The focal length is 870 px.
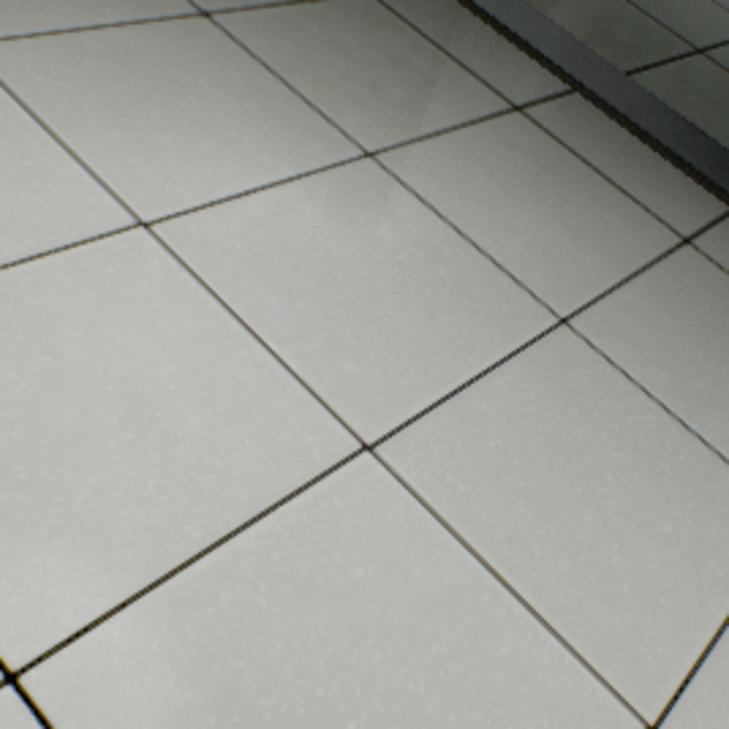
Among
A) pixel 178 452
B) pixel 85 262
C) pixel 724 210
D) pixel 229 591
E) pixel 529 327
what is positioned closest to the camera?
pixel 229 591

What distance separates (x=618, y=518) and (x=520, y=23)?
152 centimetres

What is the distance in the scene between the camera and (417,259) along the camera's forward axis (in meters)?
1.50

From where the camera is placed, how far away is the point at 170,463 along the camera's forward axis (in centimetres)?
109

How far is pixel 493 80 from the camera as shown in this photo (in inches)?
80.5

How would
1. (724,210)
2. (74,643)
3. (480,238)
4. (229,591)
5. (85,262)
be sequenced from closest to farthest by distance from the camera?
(74,643)
(229,591)
(85,262)
(480,238)
(724,210)

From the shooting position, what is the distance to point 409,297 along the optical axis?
4.68ft

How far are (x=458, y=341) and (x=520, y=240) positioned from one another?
1.13ft

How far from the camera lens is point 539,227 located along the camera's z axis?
5.51ft

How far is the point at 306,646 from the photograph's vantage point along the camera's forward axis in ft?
3.22

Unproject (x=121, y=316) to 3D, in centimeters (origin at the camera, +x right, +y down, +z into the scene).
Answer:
(-32, -7, 123)

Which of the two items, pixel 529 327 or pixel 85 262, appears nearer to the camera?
pixel 85 262

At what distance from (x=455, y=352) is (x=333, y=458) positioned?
0.31m

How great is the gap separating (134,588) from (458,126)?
1237 mm

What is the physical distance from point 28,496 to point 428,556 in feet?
1.54

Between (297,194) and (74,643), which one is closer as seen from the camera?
(74,643)

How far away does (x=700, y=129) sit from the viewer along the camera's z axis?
222cm

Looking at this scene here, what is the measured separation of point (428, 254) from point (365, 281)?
16 centimetres

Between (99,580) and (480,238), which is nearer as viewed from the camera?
(99,580)

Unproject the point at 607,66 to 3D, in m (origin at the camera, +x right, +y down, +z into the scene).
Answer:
(0.65, -0.79, 2.24)

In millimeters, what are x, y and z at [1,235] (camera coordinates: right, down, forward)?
(-496, -180, 1271)

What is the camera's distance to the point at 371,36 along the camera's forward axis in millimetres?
2005

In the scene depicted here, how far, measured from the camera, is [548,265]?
63.0 inches
